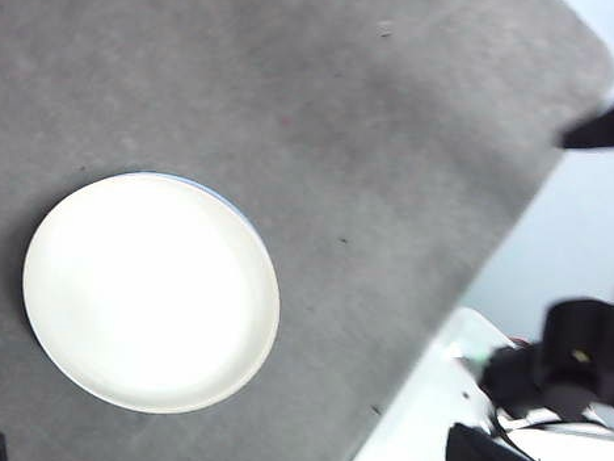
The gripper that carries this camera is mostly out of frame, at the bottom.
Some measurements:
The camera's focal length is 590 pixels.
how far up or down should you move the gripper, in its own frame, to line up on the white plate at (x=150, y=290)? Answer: The up/down move of the end effector in its own frame that lines it up with the white plate at (x=150, y=290) is 9.5 cm down.
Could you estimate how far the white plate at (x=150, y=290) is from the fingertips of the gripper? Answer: Measured from the fingertips, the white plate at (x=150, y=290) is 37.8 cm away.
